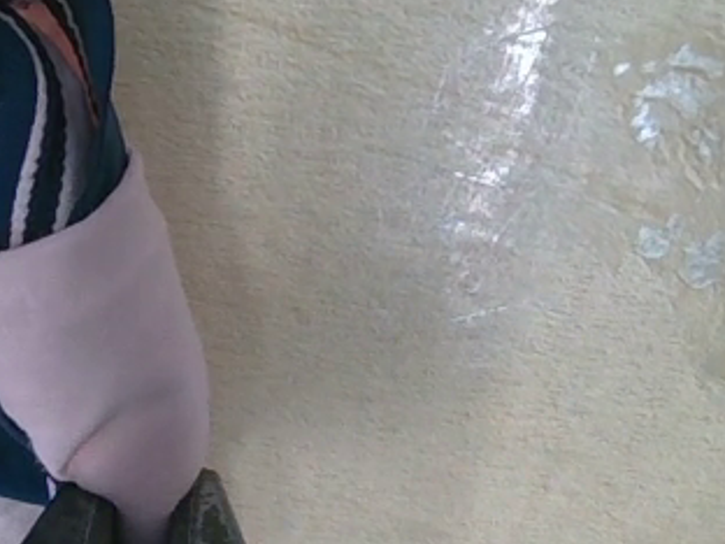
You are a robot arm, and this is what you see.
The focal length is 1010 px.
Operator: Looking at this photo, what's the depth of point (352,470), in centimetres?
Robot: Roughly 16.2cm
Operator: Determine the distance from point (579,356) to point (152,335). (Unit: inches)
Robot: Roughly 2.6in
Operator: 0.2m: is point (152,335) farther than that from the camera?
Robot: No
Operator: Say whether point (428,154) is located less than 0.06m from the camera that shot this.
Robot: No
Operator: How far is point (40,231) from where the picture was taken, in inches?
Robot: Roughly 4.3in
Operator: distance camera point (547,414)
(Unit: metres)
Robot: Roughly 0.160m
